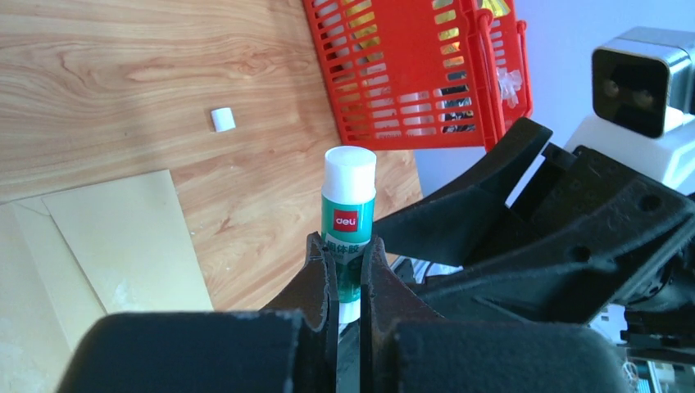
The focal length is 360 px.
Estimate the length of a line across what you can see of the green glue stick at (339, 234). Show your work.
True span ≈ 1.8 cm
Opposite edges: (321, 234), (370, 235)
Span in pixels = sqrt((370 - 321)^2 + (235 - 234)^2) = 49 px
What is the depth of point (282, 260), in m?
0.43
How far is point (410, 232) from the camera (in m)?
0.20
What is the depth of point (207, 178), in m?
0.35
